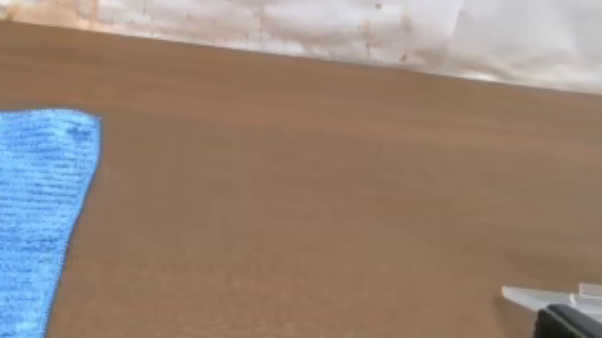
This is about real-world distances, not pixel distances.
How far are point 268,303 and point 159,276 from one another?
0.06 m

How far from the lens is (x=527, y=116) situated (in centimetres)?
60.3

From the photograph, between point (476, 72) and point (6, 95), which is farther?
point (476, 72)

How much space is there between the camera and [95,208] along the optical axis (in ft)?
1.19

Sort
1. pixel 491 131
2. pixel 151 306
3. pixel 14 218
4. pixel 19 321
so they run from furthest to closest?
1. pixel 491 131
2. pixel 14 218
3. pixel 151 306
4. pixel 19 321

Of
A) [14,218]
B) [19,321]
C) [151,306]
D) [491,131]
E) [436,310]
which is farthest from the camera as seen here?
[491,131]

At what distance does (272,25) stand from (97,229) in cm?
31.9

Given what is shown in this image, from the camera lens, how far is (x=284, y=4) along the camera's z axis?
58.9 centimetres

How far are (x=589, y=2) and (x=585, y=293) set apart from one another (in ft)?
1.17

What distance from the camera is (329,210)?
0.41 m

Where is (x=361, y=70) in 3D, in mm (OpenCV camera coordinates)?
(59, -98, 612)

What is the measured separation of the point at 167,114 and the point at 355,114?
0.542ft

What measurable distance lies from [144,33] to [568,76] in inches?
17.70

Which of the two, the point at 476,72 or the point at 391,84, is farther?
the point at 476,72

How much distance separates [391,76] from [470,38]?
0.308ft

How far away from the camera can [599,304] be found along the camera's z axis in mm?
392

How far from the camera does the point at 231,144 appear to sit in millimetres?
455

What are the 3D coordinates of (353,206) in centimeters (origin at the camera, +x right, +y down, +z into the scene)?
(3.4, 2.5, 42.5)

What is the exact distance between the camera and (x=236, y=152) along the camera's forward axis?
1.473 feet

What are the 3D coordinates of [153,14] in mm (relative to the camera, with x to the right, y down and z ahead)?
(-144, -151, 576)

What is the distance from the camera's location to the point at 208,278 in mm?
340

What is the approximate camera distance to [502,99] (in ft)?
2.06

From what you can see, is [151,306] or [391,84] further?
[391,84]
